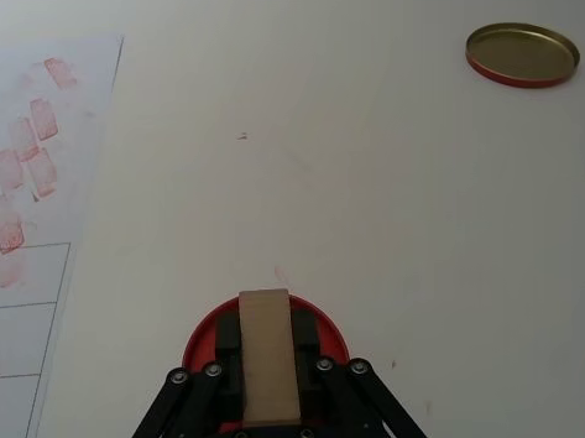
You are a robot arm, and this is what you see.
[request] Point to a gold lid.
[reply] column 523, row 53
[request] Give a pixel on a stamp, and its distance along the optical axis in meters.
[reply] column 267, row 361, 0.155 metres
